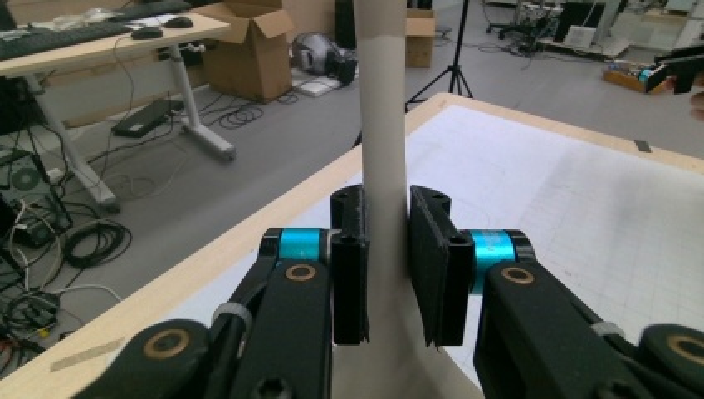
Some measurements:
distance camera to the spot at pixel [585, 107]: 2.40 metres
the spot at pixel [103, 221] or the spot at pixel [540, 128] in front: the spot at pixel [540, 128]
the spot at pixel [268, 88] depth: 2.37 metres
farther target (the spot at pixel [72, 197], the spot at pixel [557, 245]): the spot at pixel [72, 197]
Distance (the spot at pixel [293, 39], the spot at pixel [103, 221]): 2.04 metres
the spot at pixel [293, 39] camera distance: 2.87 metres
